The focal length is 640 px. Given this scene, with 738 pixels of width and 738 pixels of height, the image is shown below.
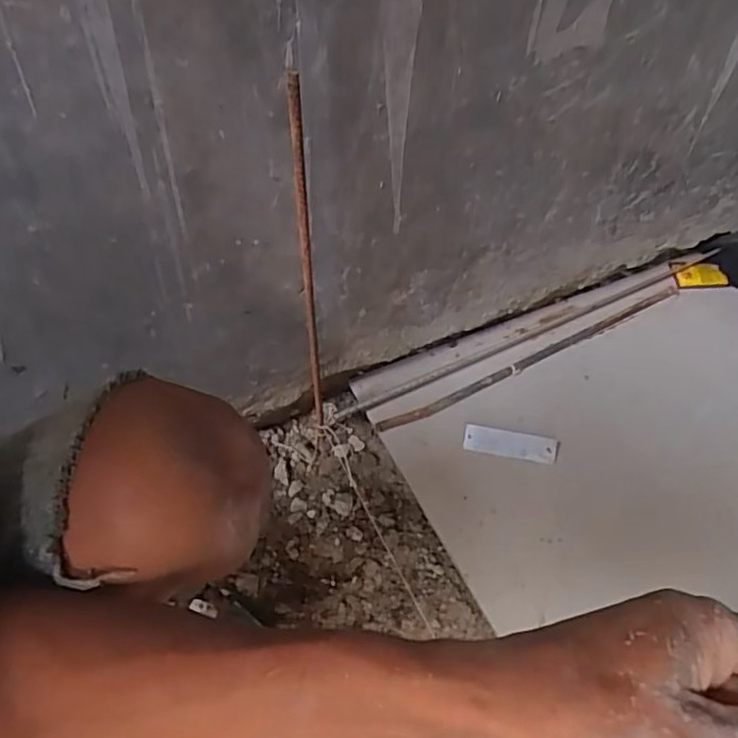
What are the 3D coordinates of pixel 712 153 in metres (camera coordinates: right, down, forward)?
(0.374, -0.234, 0.675)

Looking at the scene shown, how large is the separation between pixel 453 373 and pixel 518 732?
0.543 m

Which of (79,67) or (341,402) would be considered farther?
(341,402)

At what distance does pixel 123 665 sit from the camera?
9.93 inches

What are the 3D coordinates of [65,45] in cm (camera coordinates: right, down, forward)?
(-15.4, -16.5, 32.8)

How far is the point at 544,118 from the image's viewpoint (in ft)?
1.698

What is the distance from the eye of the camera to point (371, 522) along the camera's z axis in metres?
0.677

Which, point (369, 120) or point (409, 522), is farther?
point (409, 522)

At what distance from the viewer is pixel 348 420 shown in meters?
0.740

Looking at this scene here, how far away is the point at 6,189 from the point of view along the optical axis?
0.374 m

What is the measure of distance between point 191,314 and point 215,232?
0.282ft

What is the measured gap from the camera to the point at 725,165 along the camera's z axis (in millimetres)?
706

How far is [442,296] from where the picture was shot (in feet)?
2.185

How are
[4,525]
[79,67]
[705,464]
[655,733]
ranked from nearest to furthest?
[655,733] → [4,525] → [79,67] → [705,464]

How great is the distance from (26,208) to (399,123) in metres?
0.251

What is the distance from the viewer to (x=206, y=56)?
0.362 meters

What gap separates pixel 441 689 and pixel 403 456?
473 millimetres

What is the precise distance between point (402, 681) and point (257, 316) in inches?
14.97

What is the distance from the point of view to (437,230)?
577mm

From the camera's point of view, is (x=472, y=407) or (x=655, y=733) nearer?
(x=655, y=733)

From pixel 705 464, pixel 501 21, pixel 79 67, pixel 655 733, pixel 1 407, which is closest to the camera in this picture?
pixel 655 733

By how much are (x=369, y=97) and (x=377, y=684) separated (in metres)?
0.356

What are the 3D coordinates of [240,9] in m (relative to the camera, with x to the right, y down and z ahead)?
(-0.071, -0.201, 0.354)
